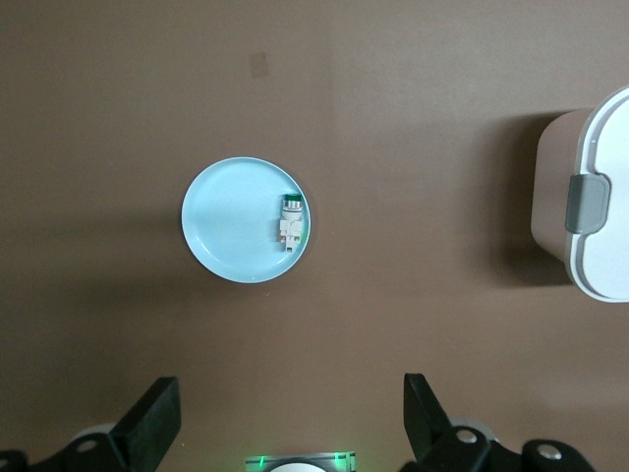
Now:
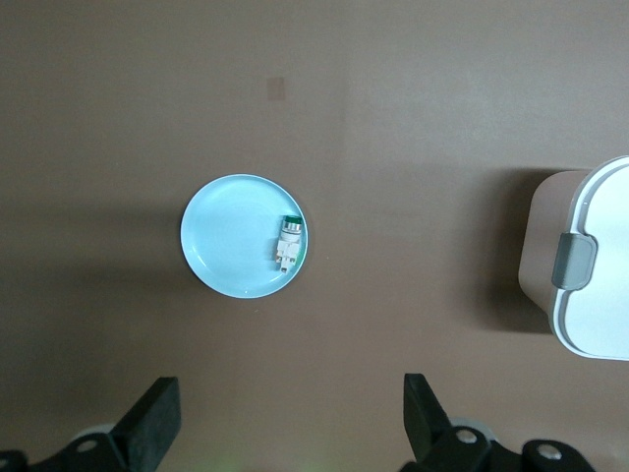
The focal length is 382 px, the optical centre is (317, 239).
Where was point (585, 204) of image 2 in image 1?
[593, 142]
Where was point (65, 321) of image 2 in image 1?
[82, 325]
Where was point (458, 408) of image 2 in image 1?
[483, 369]
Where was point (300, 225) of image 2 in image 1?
[300, 202]
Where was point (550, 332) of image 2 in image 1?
[570, 282]
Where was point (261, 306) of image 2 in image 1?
[272, 288]
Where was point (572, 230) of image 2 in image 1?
[582, 171]
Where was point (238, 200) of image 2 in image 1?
[235, 184]
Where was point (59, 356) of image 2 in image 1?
[82, 360]
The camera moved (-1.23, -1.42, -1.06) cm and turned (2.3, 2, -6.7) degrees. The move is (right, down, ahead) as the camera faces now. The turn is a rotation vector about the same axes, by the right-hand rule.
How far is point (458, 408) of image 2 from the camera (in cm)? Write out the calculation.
Same point in image 1: (483, 369)
Lens distortion: small
With the camera's turn undone = (483, 369) rotated by (-2.3, -2, 6.7) degrees = (453, 402)
Parallax in y = 402 - 408 = -6 px, too small to triangulate
Depth by eye ~ 63.9 cm
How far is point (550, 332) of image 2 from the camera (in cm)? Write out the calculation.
Same point in image 1: (570, 282)
Lens distortion: small
With the camera's turn undone = (570, 282) rotated by (-2.3, -2, 6.7) degrees = (545, 325)
Parallax in y = 325 - 332 = -7 px, too small to triangulate
Depth by eye ~ 61.0 cm
